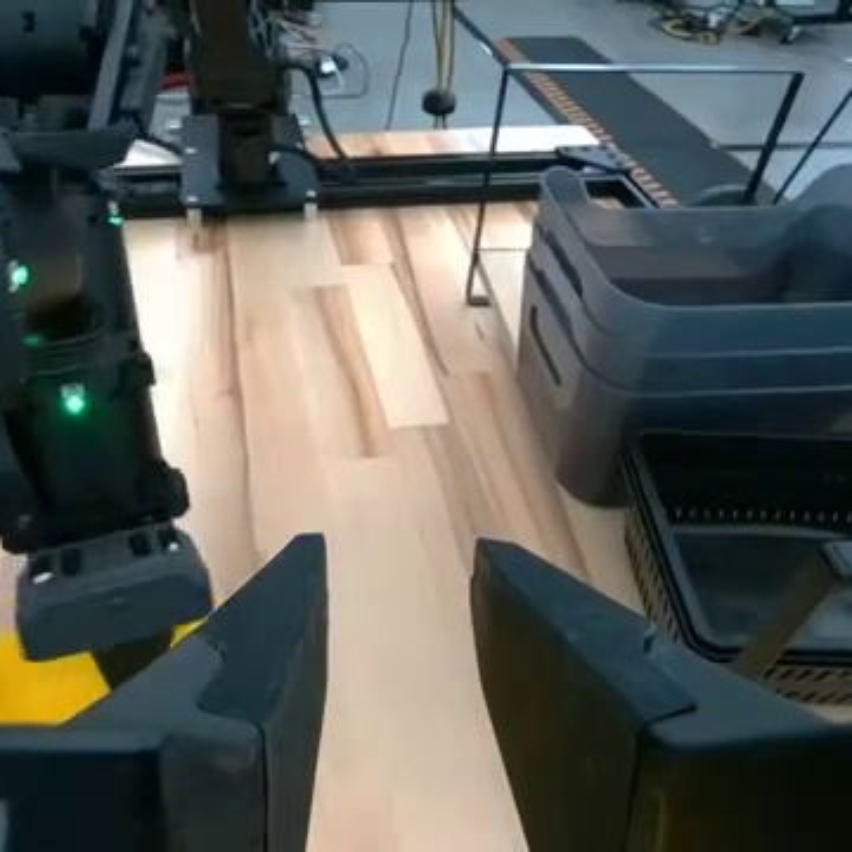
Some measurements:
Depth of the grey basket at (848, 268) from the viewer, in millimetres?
about 434 mm
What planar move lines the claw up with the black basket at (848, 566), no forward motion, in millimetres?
126 mm to the right, 49 mm down
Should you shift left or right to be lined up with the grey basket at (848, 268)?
right
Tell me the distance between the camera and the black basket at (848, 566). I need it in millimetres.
about 203 mm
